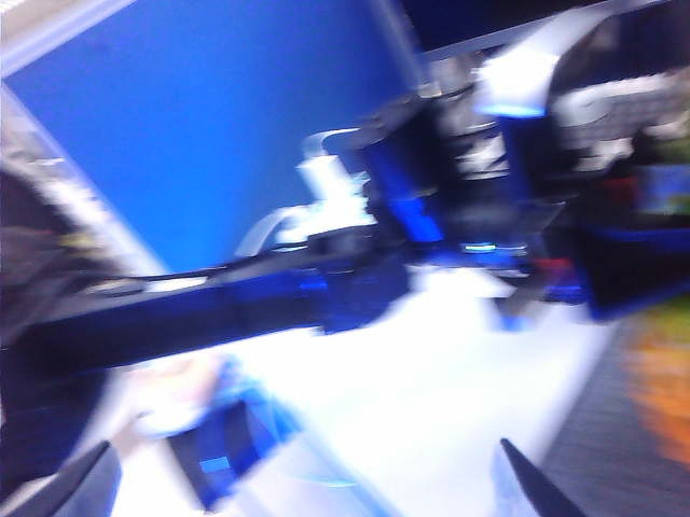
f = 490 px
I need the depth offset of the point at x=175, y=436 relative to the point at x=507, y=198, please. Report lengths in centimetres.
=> roughly 86.0 cm
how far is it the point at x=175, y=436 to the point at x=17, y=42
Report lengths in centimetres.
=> roughly 84.4 cm
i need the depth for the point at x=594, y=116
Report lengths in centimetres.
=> roughly 60.0 cm
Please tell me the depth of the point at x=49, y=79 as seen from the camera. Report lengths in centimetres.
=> roughly 64.3 cm
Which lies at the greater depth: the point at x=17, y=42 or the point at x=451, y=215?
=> the point at x=17, y=42
